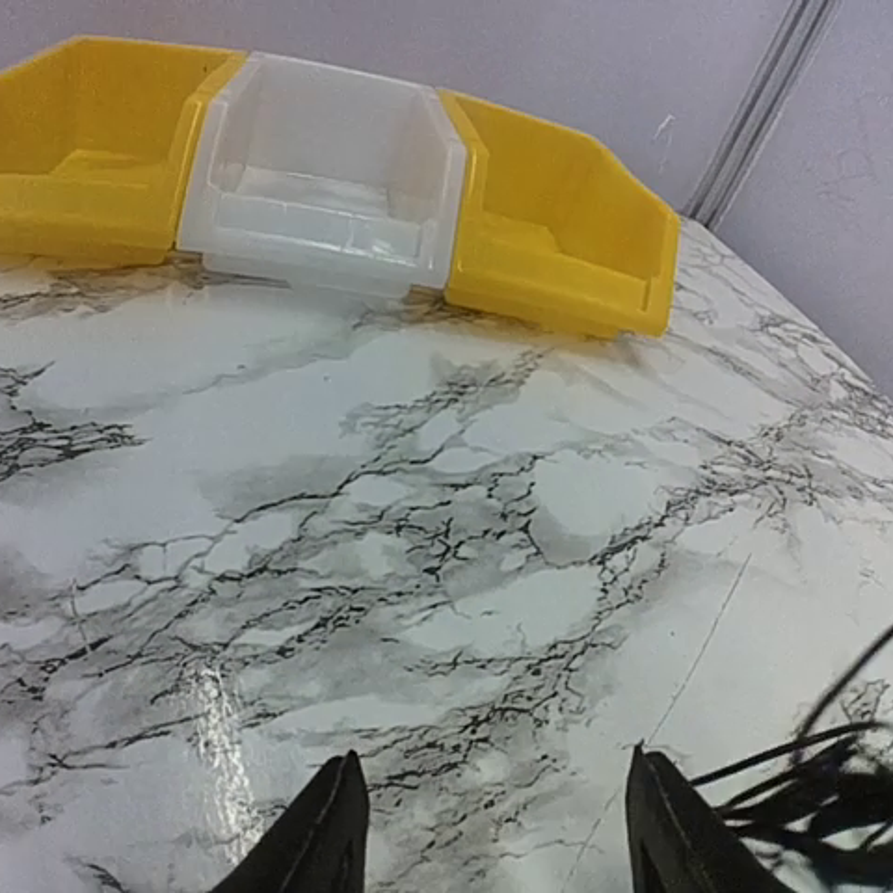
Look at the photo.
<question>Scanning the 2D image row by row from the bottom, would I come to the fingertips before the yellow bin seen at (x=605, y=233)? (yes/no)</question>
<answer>Yes</answer>
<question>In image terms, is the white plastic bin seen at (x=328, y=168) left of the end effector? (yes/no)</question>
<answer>Yes</answer>
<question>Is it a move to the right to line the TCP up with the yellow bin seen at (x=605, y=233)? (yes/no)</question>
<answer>Yes</answer>
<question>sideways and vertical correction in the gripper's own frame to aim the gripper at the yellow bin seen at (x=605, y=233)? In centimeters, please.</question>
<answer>Right 6.7 centimeters and up 6.1 centimeters</answer>
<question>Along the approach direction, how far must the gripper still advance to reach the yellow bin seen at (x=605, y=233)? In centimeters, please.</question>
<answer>~32.1 centimeters</answer>
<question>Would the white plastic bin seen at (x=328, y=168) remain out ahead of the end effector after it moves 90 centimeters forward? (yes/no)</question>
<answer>No</answer>
